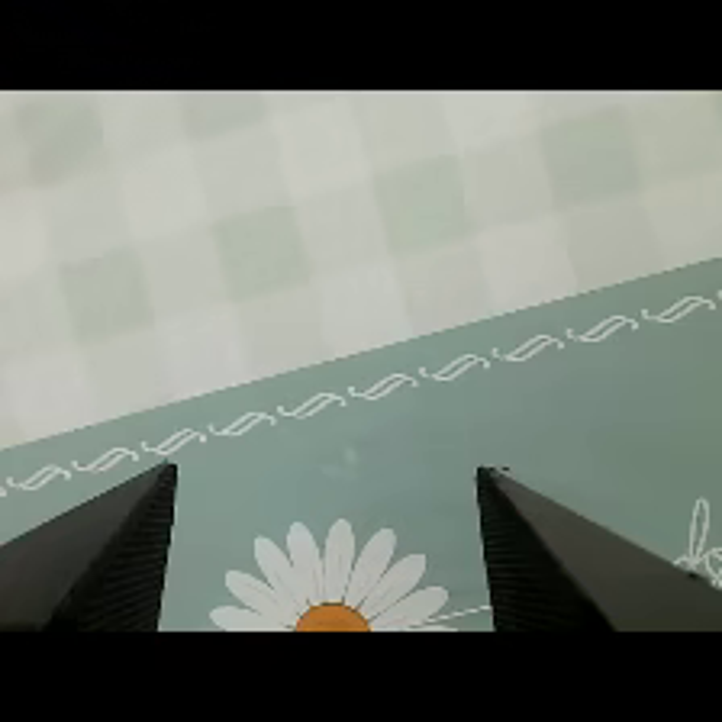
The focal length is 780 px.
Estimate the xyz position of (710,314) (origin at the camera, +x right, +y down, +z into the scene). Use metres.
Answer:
(0.170, -0.027, 0.352)

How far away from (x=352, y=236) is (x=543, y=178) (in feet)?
0.296

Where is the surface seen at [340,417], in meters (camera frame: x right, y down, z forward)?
(0.002, 0.021, 0.368)

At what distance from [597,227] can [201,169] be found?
0.606 ft

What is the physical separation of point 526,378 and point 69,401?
0.219 metres

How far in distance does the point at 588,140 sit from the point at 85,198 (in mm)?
235

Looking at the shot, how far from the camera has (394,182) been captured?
357 mm

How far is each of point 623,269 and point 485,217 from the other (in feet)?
0.220

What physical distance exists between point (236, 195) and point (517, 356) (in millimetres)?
151

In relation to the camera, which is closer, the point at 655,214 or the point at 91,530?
the point at 91,530

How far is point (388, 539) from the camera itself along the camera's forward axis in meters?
0.370

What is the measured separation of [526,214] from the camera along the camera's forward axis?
13.94 inches

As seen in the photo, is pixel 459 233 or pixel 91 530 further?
pixel 459 233

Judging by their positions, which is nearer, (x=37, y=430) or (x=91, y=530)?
(x=91, y=530)

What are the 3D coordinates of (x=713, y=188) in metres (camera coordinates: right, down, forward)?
(0.169, -0.083, 0.347)

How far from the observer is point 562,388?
0.359 m

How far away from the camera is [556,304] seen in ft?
1.169

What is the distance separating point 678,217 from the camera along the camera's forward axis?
0.349 meters

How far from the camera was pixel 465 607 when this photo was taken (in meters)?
0.370

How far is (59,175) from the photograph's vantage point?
36.8 cm

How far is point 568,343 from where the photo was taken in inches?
14.07
